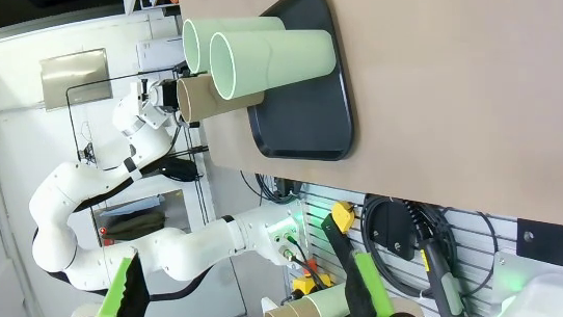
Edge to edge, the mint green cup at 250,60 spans 2.9 in.
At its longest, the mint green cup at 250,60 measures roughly 6.8 in.
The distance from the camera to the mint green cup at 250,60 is 17.2 in.
